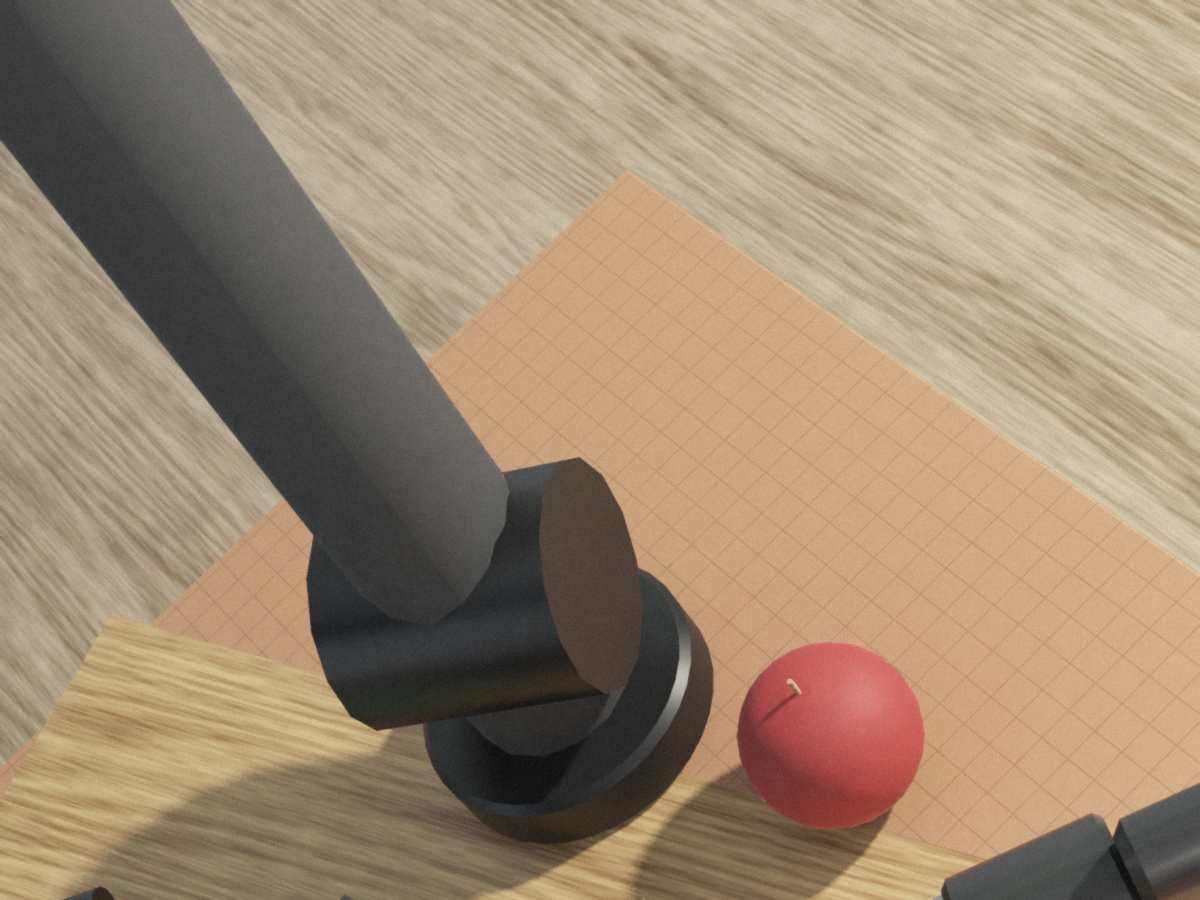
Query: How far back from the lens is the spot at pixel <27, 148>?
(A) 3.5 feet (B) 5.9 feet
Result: (A) 3.5 feet
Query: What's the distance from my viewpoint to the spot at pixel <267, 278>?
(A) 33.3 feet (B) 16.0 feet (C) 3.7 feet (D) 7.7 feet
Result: (C) 3.7 feet
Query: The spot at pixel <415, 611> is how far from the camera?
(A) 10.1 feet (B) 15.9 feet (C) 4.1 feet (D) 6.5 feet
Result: (C) 4.1 feet
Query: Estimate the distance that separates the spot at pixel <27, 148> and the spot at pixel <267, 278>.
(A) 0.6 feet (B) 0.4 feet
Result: (B) 0.4 feet
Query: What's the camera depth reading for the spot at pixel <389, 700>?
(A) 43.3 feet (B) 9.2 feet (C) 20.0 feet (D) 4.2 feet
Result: (D) 4.2 feet
